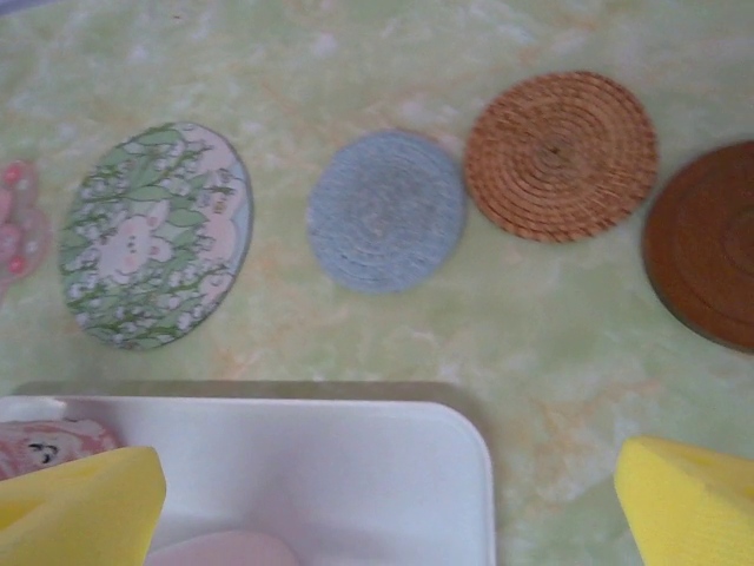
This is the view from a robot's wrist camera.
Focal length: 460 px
If the robot picked up the blue-grey coaster at x=387, y=210, it would carry it to the dark brown coaster at x=706, y=241 by moving it to the right in the frame.
The woven orange coaster at x=559, y=153 is offset from the blue-grey coaster at x=387, y=210, in the camera's directions, by 10.1 cm right, 3.0 cm up and 2.3 cm back.
Carrying the woven orange coaster at x=559, y=153 to the green floral coaster at x=154, y=237 means a horizontal move to the left in the frame.
Toward the woven orange coaster at x=559, y=153, the dark brown coaster at x=706, y=241 must move in the image in this vertical direction: up.
